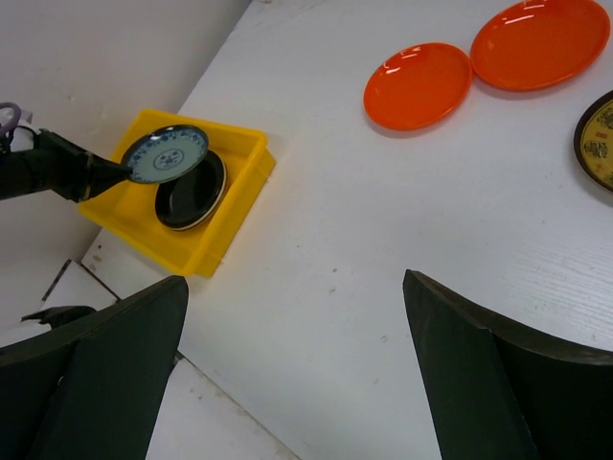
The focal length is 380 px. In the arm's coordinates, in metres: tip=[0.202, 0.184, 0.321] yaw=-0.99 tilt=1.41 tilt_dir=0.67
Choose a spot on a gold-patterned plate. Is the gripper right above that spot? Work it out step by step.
Gold-patterned plate: pixel (595, 128)
Where the gripper would land: (436, 381)
Gap right in the image ≈ 0.210 m
Gap up in the image ≈ 0.236 m
Image right, in the arm's axes = (cos(yaw), sin(yaw)) = (cos(-0.99), sin(-0.99)) = (0.549, -0.836)
Image up, in the arm's axes = (-sin(yaw), cos(yaw)) = (0.836, 0.549)
Move = gap right × image right + gap up × image up = 0.210 × (0.549, -0.836) + 0.236 × (0.836, 0.549) = (0.313, -0.046) m
Goal = tip + move = (0.202, 0.184) + (0.313, -0.046) = (0.515, 0.138) m
Length of the move = √(0.313² + (-0.046)²) = 0.316 m
Lined up (within 0.02 m)? 0.316 ≥ 0.02, so no
